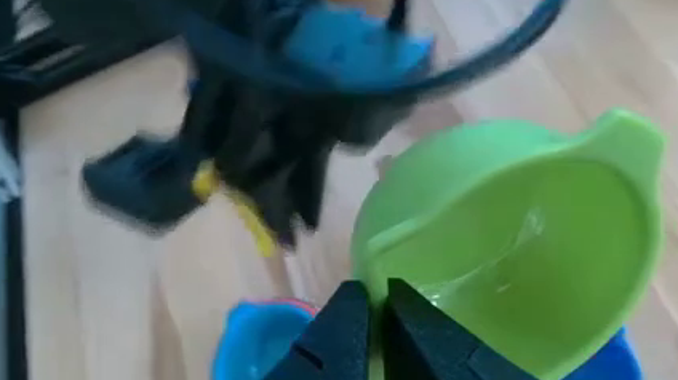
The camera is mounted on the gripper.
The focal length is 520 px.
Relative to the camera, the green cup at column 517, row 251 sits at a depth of 140 millimetres.
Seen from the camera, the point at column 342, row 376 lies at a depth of 64 millimetres.
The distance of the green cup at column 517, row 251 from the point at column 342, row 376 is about 90 millimetres.
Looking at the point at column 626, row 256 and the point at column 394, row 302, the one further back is the point at column 626, row 256.
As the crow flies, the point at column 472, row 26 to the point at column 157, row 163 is 328 millimetres.
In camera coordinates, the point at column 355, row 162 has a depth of 413 millimetres.
